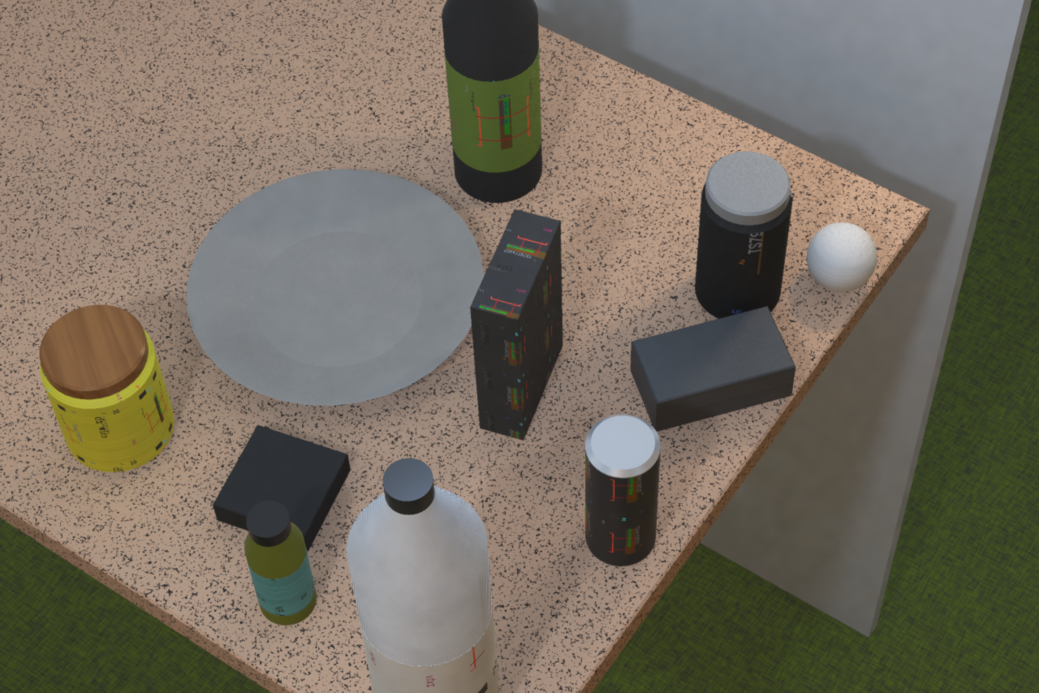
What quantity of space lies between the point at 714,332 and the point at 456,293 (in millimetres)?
216

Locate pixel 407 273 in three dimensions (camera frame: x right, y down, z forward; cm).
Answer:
(-9.3, -6.0, 167.1)

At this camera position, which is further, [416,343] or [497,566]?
[416,343]

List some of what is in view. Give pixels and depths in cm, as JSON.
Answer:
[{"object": "box", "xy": [283, 480], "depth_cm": 153.3}, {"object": "jar", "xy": [106, 388], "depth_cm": 148.1}]

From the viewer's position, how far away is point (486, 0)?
1546 millimetres

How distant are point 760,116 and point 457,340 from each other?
17.71 inches

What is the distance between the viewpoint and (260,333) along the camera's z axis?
1639 mm

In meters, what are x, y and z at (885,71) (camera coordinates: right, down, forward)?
(0.317, -0.239, 1.748)

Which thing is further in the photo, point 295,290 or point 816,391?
point 816,391

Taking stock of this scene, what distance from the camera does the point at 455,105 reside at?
1642 mm

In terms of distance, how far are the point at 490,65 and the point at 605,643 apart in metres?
0.458

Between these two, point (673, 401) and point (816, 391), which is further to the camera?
point (816, 391)

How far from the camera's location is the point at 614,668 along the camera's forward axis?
246.5 cm

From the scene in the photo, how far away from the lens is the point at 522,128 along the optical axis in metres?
1.652

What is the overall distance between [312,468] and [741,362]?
1.118 feet

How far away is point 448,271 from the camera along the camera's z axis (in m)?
1.660

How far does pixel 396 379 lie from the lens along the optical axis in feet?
5.217

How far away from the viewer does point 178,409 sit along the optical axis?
1603 mm
